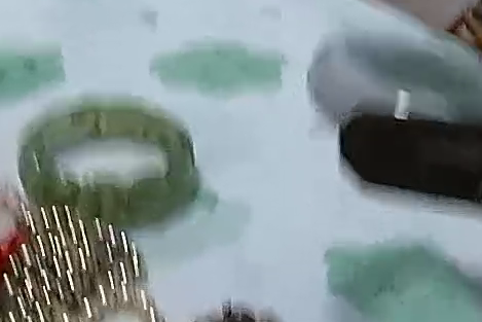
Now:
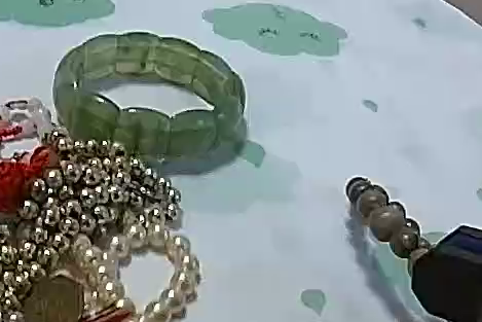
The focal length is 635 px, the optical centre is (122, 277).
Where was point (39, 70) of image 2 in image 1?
[2, 147]
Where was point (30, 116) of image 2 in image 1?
[0, 197]
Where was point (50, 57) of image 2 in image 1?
[11, 131]
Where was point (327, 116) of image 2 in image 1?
[274, 149]
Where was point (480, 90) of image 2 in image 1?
hidden
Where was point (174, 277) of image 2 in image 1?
out of view
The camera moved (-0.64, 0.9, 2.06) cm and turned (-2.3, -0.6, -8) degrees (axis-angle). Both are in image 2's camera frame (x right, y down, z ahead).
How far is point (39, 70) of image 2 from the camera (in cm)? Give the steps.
In image 1: (2, 147)
Lens distortion: too large to triangulate
Depth by eye ≈ 22.6 cm
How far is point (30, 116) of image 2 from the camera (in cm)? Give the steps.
In image 1: (0, 197)
Lens distortion: too large to triangulate
Depth by eye ≈ 20.4 cm
